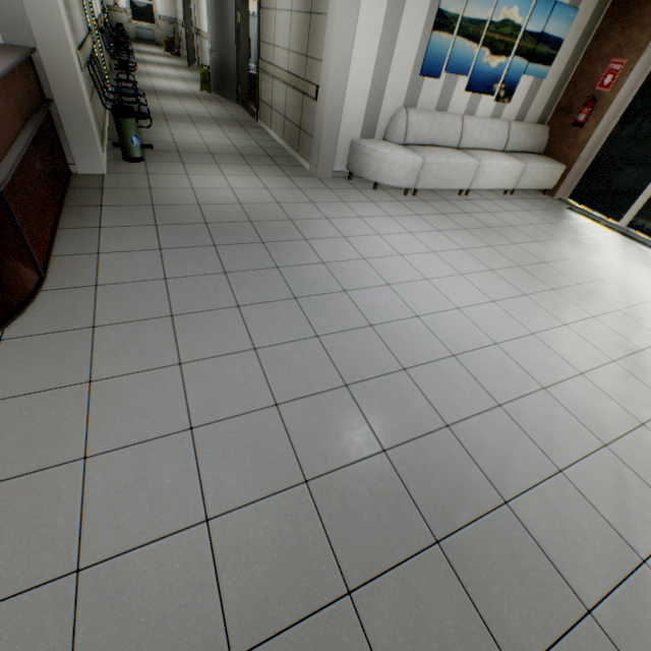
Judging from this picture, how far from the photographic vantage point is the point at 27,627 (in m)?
1.18

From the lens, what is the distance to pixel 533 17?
5.11m

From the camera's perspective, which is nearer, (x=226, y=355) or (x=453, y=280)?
(x=226, y=355)

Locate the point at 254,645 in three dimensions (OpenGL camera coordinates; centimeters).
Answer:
(-27, -122, -124)

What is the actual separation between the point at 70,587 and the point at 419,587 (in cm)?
144

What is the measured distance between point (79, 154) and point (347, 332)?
13.2 ft

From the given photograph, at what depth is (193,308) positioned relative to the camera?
2.57m

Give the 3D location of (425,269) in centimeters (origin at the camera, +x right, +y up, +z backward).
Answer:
(112, 63, -365)

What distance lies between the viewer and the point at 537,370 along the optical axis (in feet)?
8.77

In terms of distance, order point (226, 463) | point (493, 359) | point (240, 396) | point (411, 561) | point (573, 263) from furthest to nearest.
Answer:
point (573, 263) > point (493, 359) > point (240, 396) > point (226, 463) > point (411, 561)

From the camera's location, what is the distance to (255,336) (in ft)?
8.05

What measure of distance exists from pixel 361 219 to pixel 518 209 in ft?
11.1

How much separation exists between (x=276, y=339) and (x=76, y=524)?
4.84 ft

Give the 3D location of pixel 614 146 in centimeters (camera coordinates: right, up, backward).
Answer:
(525, 324, -590)

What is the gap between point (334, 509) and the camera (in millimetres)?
1644

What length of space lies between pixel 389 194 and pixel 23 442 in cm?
524

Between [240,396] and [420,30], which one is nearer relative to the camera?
[240,396]

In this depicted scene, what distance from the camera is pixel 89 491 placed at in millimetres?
1529

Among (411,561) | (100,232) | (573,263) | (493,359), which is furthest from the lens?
(573,263)

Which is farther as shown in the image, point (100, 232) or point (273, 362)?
point (100, 232)

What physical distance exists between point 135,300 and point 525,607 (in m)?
2.99

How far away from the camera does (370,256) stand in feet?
12.0

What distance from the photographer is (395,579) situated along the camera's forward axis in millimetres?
1467
